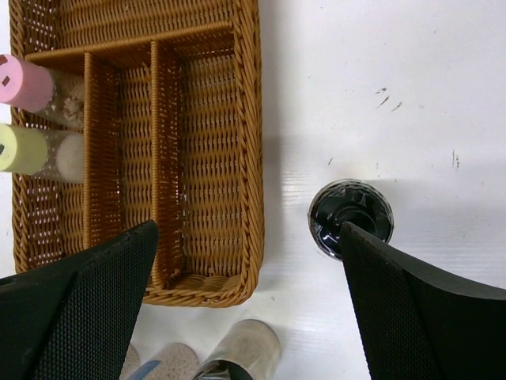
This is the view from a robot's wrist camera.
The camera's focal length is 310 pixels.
| forward gap from the gripper tips along the approach axis to the pink-lidded seen at (27, 85) | 0.18 meters. |
| fingertip advance needed to reach the divided wicker tray seen at (169, 67) | 0.24 meters. |
| the divided wicker tray seen at (169, 67) side relative to gripper (left/right) | Left. |
| the pink-lidded seen at (27, 85) left/right of gripper | Left. |
